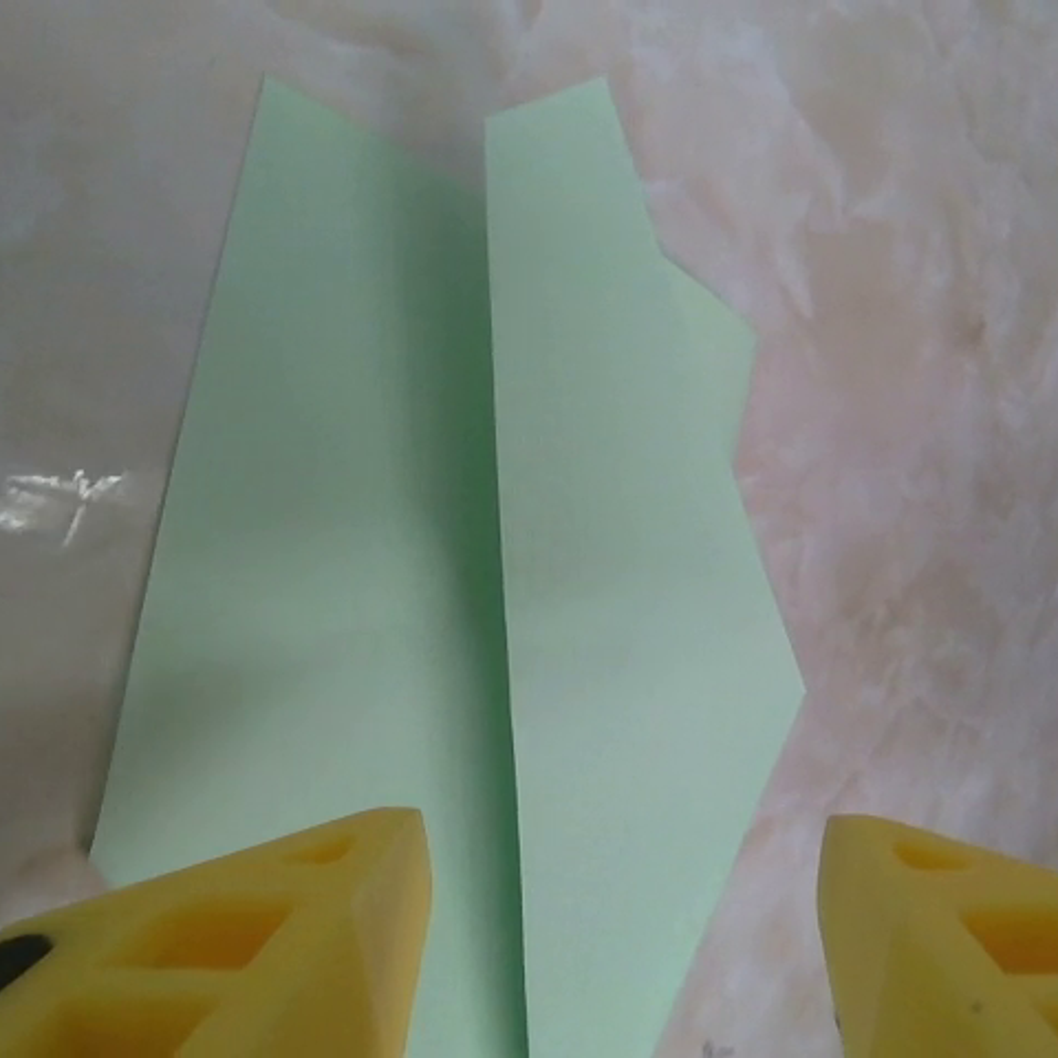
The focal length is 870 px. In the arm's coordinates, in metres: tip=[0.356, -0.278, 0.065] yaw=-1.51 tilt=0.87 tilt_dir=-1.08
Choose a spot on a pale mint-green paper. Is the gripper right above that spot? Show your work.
Pale mint-green paper: at (316, 677)
Spot straight below the gripper: (398, 749)
Gap right in the picture ≈ -0.012 m
Gap up in the picture ≈ 0.013 m
Picture right, in the arm's axes = (cos(yaw), sin(yaw)) = (cos(-1.51), sin(-1.51)) = (0.061, -0.998)
Picture up, in the arm's axes = (-sin(yaw), cos(yaw)) = (0.998, 0.061)
Move = gap right × picture right + gap up × picture up = -0.012 × (0.061, -0.998) + 0.013 × (0.998, 0.061) = (0.012, 0.013) m
Target = tip + move = (0.356, -0.278) + (0.012, 0.013) = (0.368, -0.265) m
Distance to move = √(0.012² + 0.013²) = 0.018 m
Lined up (within 0.02 m)? 0.018 < 0.02, so yes
